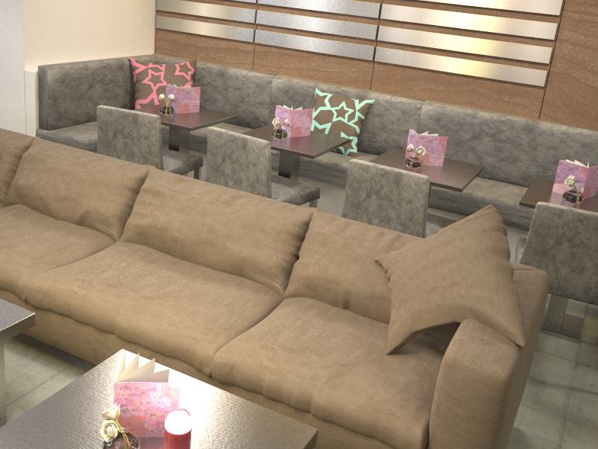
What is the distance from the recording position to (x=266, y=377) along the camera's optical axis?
2081 millimetres

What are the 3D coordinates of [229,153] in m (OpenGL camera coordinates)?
(-0.34, 0.35, -3.33)

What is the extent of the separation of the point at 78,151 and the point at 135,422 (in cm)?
186

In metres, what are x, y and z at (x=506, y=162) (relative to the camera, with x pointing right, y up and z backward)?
(1.23, 0.37, -4.03)

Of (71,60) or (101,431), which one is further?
(71,60)

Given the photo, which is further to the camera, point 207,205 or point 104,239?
point 104,239

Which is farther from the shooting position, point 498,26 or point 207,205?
point 498,26

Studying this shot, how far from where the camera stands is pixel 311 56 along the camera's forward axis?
4.57m

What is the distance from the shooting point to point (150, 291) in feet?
7.97

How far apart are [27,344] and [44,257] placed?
0.41m

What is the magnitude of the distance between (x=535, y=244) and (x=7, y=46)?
326cm

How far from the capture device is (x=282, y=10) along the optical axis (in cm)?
457

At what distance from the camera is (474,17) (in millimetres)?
4026

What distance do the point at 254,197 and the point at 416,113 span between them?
1731 millimetres

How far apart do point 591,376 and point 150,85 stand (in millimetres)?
3209

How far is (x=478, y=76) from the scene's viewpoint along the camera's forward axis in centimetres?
411

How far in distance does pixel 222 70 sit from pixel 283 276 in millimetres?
2565

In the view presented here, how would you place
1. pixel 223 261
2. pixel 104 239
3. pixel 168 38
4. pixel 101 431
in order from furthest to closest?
pixel 168 38 → pixel 104 239 → pixel 223 261 → pixel 101 431

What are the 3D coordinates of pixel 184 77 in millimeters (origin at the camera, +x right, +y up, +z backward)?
(-805, 1037, -4682)

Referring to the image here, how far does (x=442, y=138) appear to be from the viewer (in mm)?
3459

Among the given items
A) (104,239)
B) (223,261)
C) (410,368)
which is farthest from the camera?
(104,239)

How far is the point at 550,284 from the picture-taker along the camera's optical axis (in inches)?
111

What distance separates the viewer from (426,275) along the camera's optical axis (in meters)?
2.14
